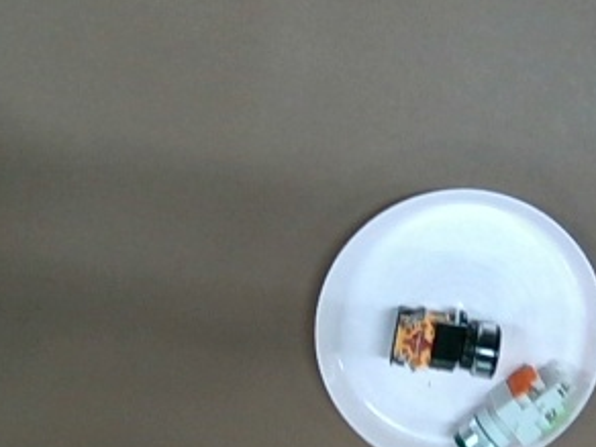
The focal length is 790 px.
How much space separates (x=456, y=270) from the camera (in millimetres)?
498

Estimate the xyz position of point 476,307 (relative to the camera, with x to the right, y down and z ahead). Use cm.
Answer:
(11.5, 5.4, 49.9)

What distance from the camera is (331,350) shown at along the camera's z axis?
19.98 inches

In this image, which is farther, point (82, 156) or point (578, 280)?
point (82, 156)

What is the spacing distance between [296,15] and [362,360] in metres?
0.22

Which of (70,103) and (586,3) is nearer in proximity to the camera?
(586,3)

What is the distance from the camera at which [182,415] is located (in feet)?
1.75

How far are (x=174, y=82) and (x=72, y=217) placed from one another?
4.30 inches

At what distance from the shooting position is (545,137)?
0.49 meters

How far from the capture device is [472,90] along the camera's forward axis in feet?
1.60

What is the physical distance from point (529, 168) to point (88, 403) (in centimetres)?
32.8

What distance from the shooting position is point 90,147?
20.43 inches

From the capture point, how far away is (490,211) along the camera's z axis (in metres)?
0.49

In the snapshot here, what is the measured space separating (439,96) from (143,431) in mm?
294

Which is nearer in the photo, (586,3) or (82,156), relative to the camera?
(586,3)

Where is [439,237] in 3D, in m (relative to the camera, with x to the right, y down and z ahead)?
(0.090, 0.009, 0.495)

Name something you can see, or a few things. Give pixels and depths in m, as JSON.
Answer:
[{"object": "switch", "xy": [441, 341], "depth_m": 0.476}]

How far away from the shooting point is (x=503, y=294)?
0.50 meters
